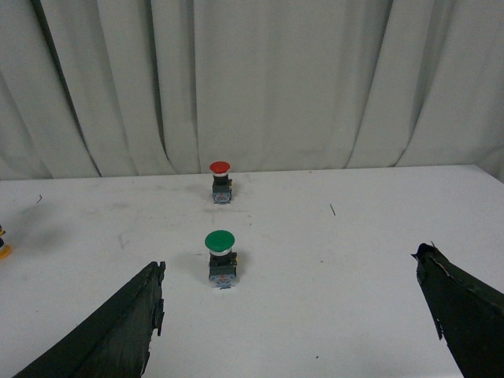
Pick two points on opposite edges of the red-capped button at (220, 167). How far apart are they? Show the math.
Real span ~ 3.6 cm
Edges: (209, 167), (229, 167)
Span in the image = 229 - 209 = 20 px
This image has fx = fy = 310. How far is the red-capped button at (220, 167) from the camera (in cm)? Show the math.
Distance from the camera = focal length * real span / span in the image = 310 * 3.6 / 20 = 55.8 cm
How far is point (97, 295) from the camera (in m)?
0.424
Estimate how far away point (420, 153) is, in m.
0.703
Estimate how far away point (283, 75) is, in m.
0.583
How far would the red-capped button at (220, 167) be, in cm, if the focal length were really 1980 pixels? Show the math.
Distance from the camera = focal length * real span / span in the image = 1980 * 3.6 / 20 = 356.4 cm
